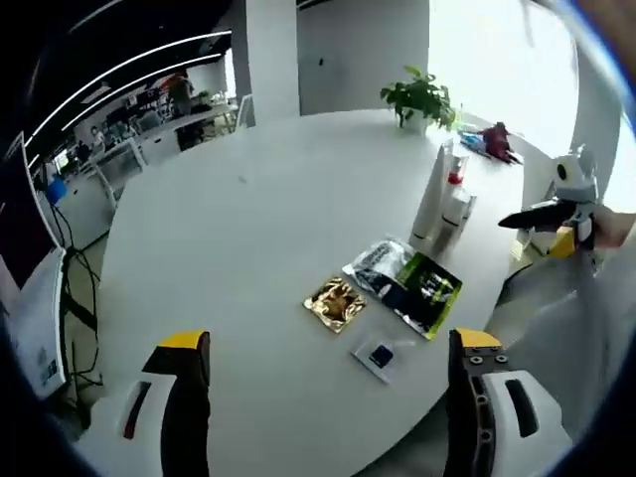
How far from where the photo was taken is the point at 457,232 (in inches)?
11.02

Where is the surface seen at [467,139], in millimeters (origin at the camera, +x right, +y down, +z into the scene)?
(792, -536, 850)

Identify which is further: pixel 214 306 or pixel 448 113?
pixel 448 113

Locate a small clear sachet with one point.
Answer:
[380, 356]

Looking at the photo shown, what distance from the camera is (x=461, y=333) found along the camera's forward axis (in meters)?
0.088

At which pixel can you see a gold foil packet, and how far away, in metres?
(335, 303), 0.264 metres

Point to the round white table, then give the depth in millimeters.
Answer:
(249, 229), 374 millimeters

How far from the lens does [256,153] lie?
2.162ft

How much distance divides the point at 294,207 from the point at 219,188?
0.774 ft

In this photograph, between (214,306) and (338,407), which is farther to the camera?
(214,306)

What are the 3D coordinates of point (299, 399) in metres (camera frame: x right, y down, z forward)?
(-0.024, 0.173, 0.175)

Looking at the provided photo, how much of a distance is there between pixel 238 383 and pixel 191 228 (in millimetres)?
325

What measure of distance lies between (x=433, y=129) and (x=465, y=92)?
53.52 inches

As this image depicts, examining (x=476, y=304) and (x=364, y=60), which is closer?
(x=476, y=304)

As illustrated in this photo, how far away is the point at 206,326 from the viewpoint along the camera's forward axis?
0.768 ft

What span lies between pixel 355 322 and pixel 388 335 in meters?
0.045

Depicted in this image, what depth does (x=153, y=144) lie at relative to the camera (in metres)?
1.449

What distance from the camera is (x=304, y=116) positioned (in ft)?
3.602

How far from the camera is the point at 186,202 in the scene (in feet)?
1.495

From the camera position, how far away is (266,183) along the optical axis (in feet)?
1.632
